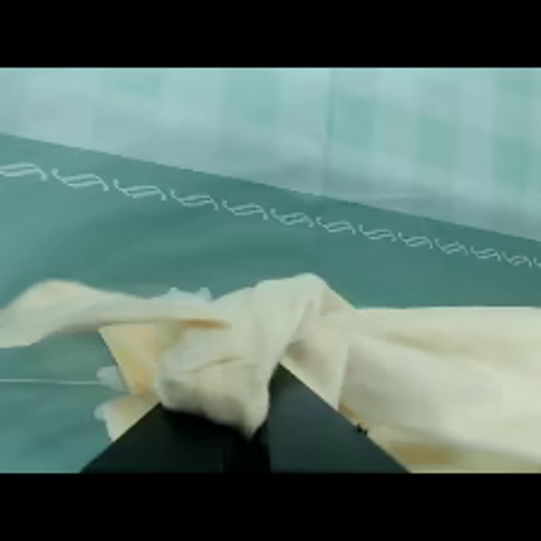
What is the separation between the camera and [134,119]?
35.3 cm

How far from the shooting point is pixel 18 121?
1.069ft

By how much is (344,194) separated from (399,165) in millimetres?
55

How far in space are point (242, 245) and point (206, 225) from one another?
27mm

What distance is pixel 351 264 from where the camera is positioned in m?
0.41

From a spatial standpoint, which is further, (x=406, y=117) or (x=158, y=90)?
(x=406, y=117)

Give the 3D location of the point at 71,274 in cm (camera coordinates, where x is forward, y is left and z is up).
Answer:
(32.7, 10.2, 0.3)

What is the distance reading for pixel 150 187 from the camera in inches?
13.89

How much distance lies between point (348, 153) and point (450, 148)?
0.308 feet

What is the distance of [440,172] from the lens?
0.45m

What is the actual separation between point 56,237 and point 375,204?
0.22m

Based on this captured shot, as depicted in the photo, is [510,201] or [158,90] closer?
[158,90]

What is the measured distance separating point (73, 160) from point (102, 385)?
0.13 m

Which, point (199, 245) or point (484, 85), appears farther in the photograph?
point (484, 85)

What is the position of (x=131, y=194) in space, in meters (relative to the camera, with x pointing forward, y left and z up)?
(0.347, 0.072, 0.051)

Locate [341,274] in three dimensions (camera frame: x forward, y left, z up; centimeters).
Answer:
(40.4, -6.2, 0.4)

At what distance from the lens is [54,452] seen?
12.35 inches

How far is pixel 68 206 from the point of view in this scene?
33.1 cm

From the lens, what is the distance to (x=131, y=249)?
1.128ft

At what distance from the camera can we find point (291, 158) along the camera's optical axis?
1.295 ft

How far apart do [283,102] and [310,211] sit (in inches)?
3.01
